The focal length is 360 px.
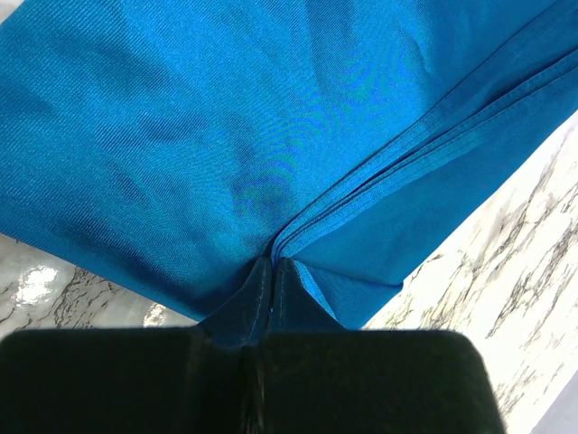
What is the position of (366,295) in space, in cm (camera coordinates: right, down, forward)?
(3.8, 3.9, 18.1)

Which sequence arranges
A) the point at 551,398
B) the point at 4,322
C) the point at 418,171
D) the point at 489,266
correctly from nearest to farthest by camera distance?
the point at 4,322, the point at 418,171, the point at 489,266, the point at 551,398

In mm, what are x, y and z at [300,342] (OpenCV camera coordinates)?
(1, 11, 33)

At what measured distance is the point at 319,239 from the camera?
159 millimetres

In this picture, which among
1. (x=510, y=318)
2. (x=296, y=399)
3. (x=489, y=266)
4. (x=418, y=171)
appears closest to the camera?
(x=296, y=399)

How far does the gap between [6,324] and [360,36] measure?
0.159 metres

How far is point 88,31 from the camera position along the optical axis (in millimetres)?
95

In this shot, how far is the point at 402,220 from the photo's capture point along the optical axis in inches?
6.95

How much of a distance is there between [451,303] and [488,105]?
5.39 inches

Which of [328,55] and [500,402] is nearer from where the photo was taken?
[328,55]

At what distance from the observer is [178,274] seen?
0.444 ft

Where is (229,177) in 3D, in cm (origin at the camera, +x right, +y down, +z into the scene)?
(-2.3, -1.5, 13.1)

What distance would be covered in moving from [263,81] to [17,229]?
3.53 inches

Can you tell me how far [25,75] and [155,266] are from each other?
0.228 feet

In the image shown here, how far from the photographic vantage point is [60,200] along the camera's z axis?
0.352 ft

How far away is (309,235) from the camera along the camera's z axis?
0.508ft

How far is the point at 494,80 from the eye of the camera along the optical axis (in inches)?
6.92

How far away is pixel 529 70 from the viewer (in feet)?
0.602

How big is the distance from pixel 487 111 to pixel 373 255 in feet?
0.306

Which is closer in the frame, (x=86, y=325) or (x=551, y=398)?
(x=86, y=325)

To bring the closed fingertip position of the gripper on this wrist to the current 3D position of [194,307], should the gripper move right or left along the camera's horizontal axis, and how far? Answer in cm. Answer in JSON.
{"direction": "left", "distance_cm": 3.3}

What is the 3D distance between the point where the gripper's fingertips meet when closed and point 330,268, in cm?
3.1

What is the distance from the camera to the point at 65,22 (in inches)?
3.66

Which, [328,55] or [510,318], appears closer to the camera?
[328,55]

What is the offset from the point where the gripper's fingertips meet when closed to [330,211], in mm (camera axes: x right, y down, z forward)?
(23, -23, 8)

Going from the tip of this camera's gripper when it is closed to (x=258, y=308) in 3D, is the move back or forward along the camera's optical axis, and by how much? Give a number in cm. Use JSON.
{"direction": "back", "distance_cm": 5.8}

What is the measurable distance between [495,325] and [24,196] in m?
0.333
